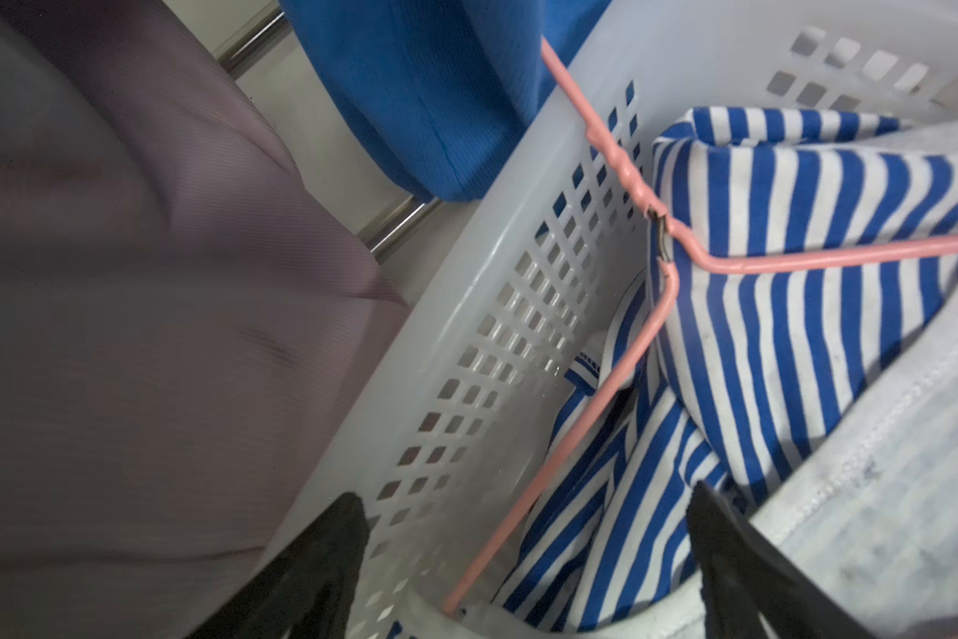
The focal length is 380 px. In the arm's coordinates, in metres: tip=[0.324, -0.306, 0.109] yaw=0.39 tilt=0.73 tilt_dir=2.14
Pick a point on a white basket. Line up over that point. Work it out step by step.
White basket: at (463, 291)
Spot straight below the gripper: (555, 464)
Error right in the image ~ -0.018 m
Error up in the image ~ 0.054 m
Image right, in the arm's axes = (cos(yaw), sin(yaw)) = (cos(0.39), sin(0.39)) = (0.925, 0.380)
Image up, in the arm's axes = (-sin(yaw), cos(yaw)) = (-0.380, 0.925)
Move = error right * image right + error up * image up = -0.018 * (0.925, 0.380) + 0.054 * (-0.380, 0.925) = (-0.037, 0.043) m
New position = tip + move = (0.324, -0.306) + (-0.037, 0.043) = (0.287, -0.263) m
Length of the move = sqrt((-0.037)**2 + 0.043**2) = 0.057 m
Already lined up (within 0.02 m)? 0.057 >= 0.02, so no
